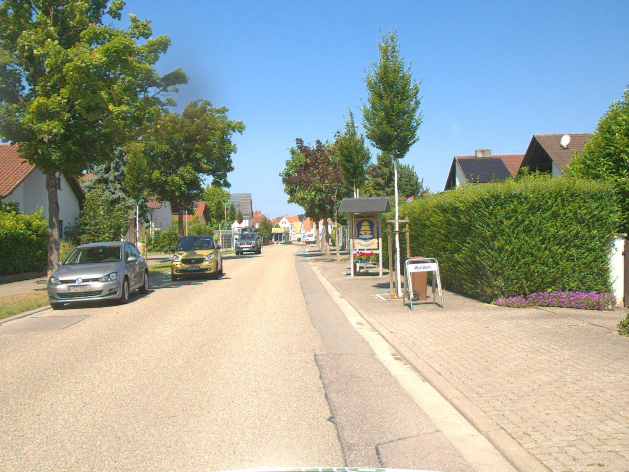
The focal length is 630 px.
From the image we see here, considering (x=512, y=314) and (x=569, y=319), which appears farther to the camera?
(x=512, y=314)

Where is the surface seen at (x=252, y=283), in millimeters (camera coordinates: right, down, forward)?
(-1975, 1437, 20199)

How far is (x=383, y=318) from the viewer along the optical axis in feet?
37.8

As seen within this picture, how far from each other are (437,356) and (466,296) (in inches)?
273

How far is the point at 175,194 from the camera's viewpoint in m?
41.0

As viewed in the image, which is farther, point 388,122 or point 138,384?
point 388,122

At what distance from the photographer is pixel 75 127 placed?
739 inches

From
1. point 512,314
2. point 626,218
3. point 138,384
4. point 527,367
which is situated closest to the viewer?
point 138,384

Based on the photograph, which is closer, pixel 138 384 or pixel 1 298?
pixel 138 384

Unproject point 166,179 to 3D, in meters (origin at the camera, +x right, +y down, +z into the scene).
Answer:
(-8.97, -3.26, 38.23)

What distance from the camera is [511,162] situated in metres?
67.3

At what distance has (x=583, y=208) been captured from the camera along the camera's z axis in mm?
12956

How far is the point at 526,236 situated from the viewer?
12.8 metres

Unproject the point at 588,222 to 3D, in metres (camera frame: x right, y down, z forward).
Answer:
(5.54, -0.27, 12.94)

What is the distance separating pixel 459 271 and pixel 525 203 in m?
3.19

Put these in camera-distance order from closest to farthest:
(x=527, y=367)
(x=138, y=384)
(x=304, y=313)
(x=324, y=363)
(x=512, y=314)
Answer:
(x=138, y=384) < (x=527, y=367) < (x=324, y=363) < (x=512, y=314) < (x=304, y=313)

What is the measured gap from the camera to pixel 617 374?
660 cm

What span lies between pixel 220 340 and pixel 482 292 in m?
6.82

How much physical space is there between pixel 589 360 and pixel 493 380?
154cm

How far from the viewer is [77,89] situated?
17545 millimetres

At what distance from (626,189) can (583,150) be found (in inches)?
56.1

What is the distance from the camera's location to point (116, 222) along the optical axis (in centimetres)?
4015

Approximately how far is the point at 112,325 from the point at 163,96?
9052mm
